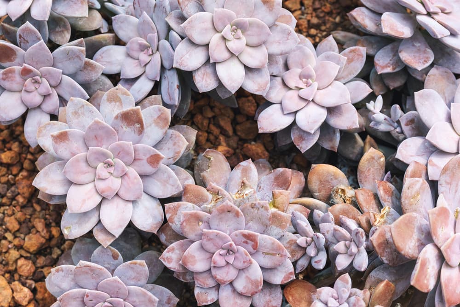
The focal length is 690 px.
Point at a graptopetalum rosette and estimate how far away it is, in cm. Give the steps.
Pixel: (110, 165)
Edge pixels: (52, 203), (169, 121)
Apparent span = √((169 - 52)² + (203 - 121)²) = 143 px
Physical span ≈ 10.4 cm
Distance from the camera = focal length · physical span / apparent span = 690 · 10.4 / 143 = 50.2 cm
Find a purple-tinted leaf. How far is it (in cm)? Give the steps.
Pixel: (411, 234)
Edge pixels: (411, 212), (411, 258)
Apparent span = 258 - 212 = 46 px
Physical span ≈ 3.0 cm
Distance from the camera = focal length · physical span / apparent span = 690 · 3.0 / 46 = 45.0 cm
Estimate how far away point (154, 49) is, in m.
0.536
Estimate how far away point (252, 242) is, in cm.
46.8
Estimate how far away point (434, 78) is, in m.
0.534
